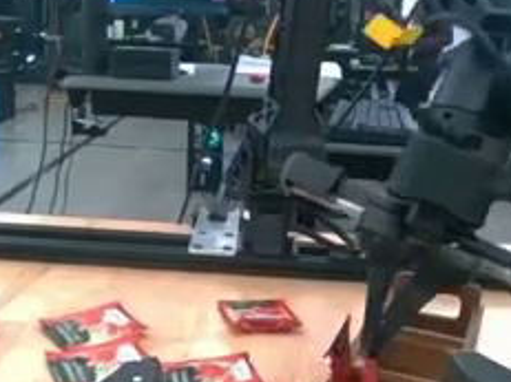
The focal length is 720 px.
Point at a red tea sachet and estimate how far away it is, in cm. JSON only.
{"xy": [102, 325], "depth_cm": 61.4}
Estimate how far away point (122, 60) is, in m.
1.267
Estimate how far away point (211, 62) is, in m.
1.533
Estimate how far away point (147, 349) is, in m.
0.576
